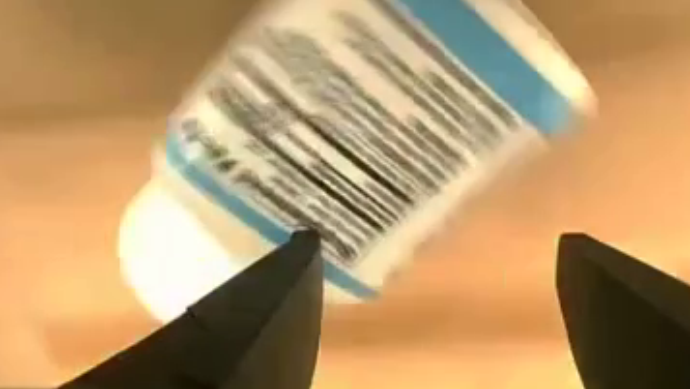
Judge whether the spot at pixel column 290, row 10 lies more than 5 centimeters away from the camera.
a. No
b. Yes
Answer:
b. Yes
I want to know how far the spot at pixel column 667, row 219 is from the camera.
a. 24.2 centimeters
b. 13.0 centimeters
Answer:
b. 13.0 centimeters
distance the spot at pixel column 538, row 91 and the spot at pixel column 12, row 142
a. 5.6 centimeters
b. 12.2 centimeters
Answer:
b. 12.2 centimeters
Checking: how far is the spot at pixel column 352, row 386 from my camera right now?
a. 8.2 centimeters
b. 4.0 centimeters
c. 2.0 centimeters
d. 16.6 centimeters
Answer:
d. 16.6 centimeters
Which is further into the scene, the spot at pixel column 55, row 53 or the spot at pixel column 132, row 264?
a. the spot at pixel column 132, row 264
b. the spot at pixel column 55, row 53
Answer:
a. the spot at pixel column 132, row 264
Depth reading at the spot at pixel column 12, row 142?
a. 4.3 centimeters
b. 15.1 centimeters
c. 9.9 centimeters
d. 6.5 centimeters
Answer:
b. 15.1 centimeters
